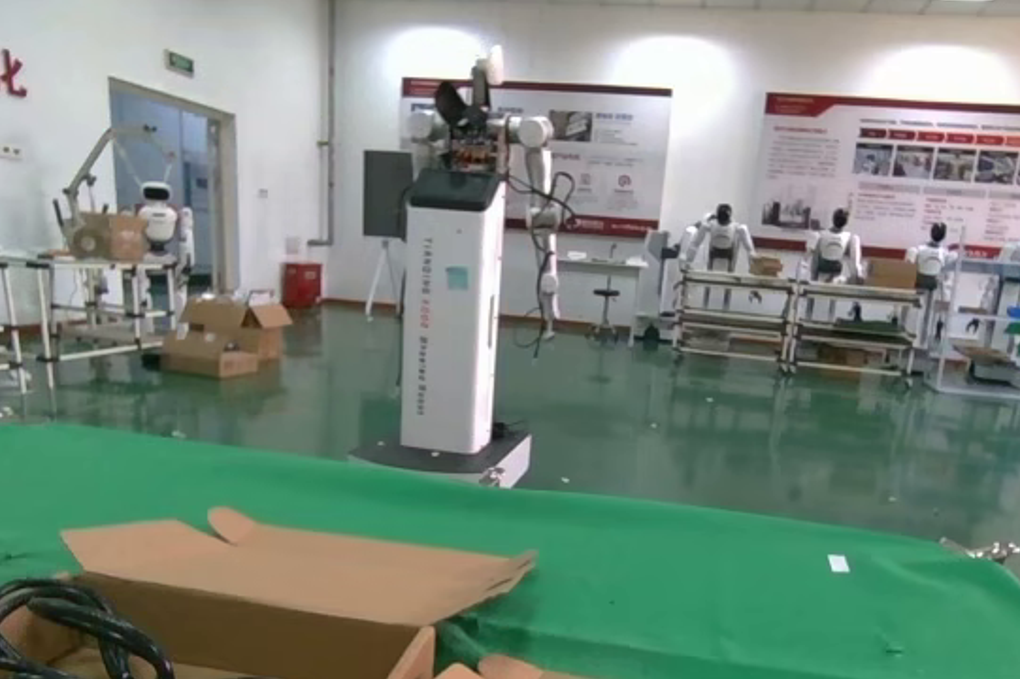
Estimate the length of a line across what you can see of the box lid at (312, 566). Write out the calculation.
Real span ≈ 33.0 cm
Endpoints: (69, 530), (500, 594)
Span in the image = √((500 - 69)² + (594 - 530)²) = 436 px
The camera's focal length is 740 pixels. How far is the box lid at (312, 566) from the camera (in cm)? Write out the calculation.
Distance from the camera = focal length · real span / span in the image = 740 · 33.0 / 436 = 56.0 cm
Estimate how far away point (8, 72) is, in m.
4.513
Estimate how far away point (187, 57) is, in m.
5.553
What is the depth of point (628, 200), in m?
6.450
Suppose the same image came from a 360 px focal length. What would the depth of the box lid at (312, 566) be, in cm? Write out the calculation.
Distance from the camera = focal length · real span / span in the image = 360 · 33.0 / 436 = 27.2 cm
